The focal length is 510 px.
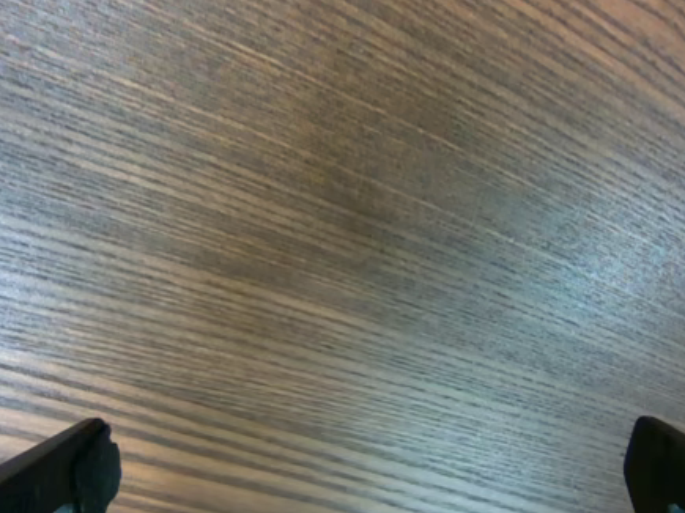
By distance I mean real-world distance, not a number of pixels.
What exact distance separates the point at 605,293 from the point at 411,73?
0.276 feet

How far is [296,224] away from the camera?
121mm

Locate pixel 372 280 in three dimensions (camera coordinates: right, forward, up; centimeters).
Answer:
(0.8, 12.9, -0.6)

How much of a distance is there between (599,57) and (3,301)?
5.80 inches

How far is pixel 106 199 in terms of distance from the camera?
113 millimetres

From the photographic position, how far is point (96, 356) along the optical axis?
12.5 centimetres

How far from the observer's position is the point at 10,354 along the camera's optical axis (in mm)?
122

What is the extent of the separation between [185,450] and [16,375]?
0.04 metres

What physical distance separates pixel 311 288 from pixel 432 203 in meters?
0.04

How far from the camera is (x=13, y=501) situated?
0.234 feet

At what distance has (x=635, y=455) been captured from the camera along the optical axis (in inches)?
3.50

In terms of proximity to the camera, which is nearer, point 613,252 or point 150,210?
point 150,210

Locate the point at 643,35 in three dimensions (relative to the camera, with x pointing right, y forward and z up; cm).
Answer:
(7.2, 11.7, 5.3)

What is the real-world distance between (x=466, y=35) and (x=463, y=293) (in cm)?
6.3

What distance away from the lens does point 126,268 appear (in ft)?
0.39

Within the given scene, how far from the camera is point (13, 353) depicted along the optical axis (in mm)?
122

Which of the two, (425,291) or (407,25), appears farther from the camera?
(425,291)

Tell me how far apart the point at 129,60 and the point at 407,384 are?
4.08 inches

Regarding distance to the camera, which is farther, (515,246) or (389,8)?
(515,246)

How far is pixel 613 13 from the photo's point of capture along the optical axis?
11.4cm

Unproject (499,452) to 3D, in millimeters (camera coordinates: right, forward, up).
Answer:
(50, 158, -62)
